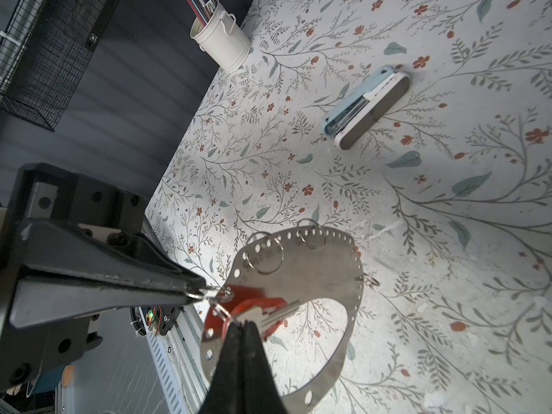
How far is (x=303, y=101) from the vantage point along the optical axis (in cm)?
40.9

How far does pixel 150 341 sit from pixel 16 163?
0.495 m

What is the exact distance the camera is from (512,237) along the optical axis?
22.7 centimetres

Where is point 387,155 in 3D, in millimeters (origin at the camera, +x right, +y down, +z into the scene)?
(132, -59, 304)

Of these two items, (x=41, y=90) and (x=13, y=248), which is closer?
(x=13, y=248)

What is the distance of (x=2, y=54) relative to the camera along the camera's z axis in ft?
1.235

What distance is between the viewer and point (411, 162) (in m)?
0.287

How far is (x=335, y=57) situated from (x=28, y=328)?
466 mm

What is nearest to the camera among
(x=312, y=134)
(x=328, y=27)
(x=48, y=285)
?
(x=48, y=285)

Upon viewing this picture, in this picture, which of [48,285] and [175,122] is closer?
[48,285]

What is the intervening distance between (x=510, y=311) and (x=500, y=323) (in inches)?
0.45

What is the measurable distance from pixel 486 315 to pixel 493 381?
0.044 m

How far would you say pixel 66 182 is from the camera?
117 millimetres

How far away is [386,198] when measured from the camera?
0.953 ft

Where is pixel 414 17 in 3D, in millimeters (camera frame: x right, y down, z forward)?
(183, -240, 338)

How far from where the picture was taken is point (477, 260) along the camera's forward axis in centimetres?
23.4

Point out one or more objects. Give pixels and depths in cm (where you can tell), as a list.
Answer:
- keyring (282, 259)
- pale blue stapler (367, 105): 30.5 cm
- red-orange key (247, 304): 10.6 cm

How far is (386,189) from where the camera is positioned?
29.3cm
